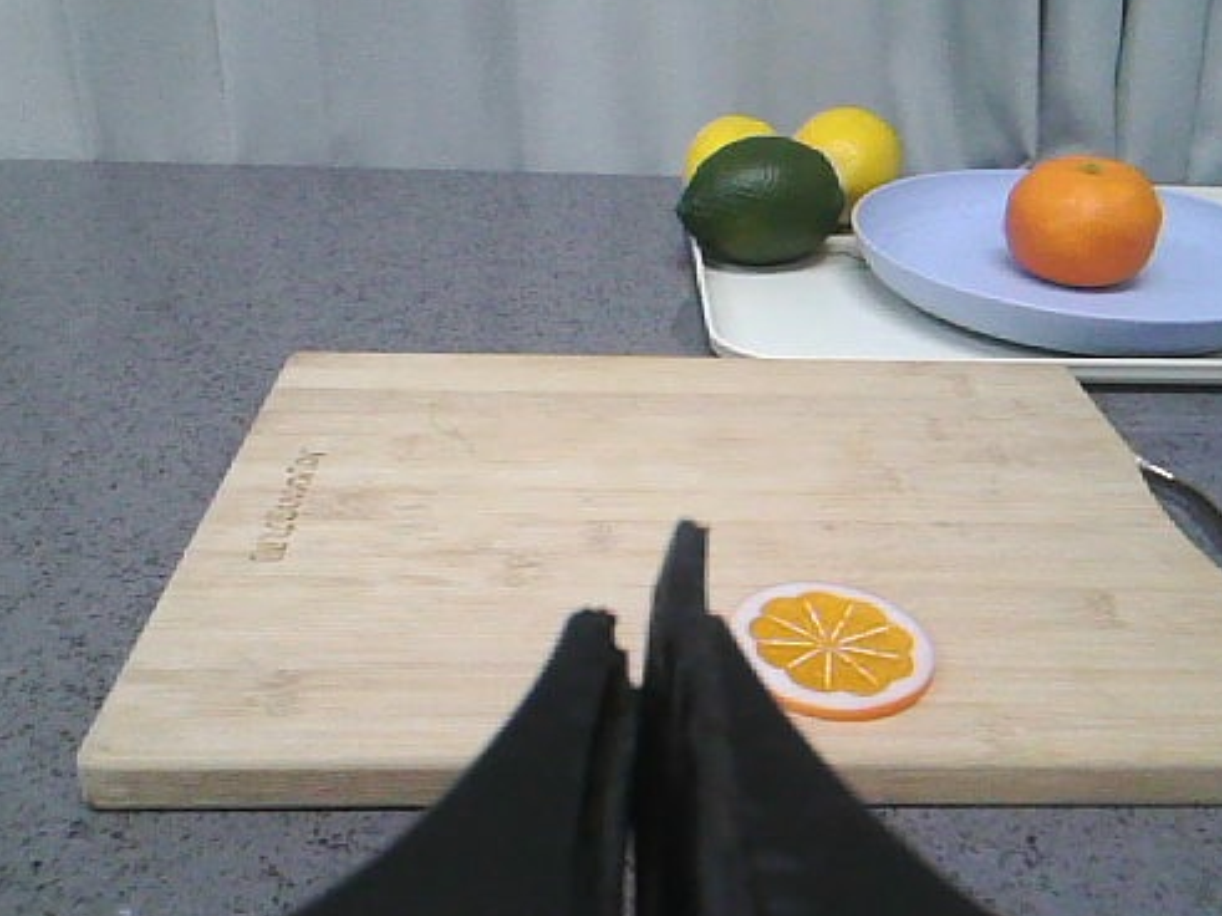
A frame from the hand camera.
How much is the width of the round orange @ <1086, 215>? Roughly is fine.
About 7 cm.
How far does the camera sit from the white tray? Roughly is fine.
About 62 cm.
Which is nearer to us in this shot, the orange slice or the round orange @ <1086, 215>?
The orange slice.
